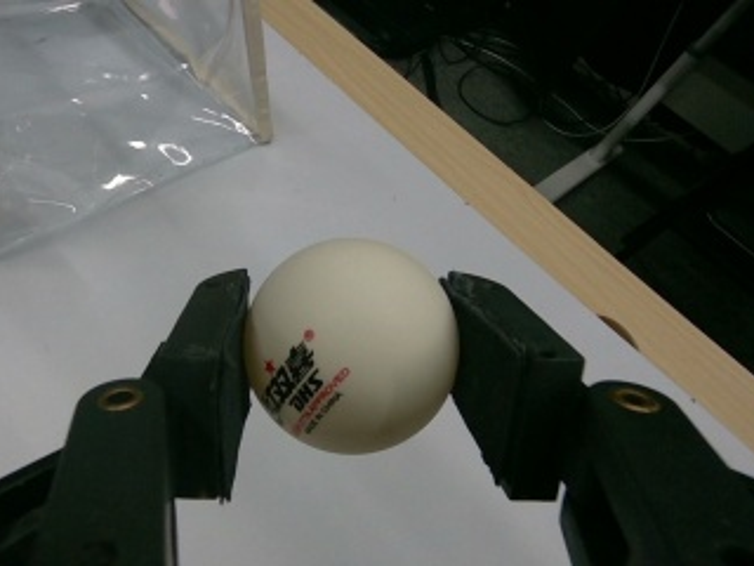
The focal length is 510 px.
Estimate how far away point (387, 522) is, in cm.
25.5
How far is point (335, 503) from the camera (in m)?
0.254
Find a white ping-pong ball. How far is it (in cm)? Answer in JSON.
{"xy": [349, 331], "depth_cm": 7.5}
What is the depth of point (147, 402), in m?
0.066
